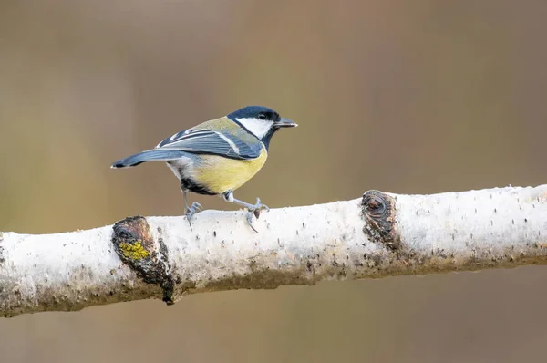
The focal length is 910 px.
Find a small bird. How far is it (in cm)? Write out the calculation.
Pixel: (218, 155)
Edges: (114, 168), (296, 124)
Size in pixels = √((296 − 114)² + (168 − 124)²) = 187 px
Real size ≈ 14.1 cm
Distance from the camera = focal length × real size / size in pixels = 910 × 14.1 / 187 = 68.6 cm
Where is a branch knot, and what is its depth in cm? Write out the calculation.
Pixel: (143, 254)
Edges: (120, 221), (172, 303)
Size in pixels = √((172 − 120)² + (303 − 221)²) = 97 px
Real size ≈ 6.0 cm
Distance from the camera = focal length × real size / size in pixels = 910 × 6.0 / 97 = 56.3 cm
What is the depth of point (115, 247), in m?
0.562
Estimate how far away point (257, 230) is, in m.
0.575
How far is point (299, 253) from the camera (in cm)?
56.7
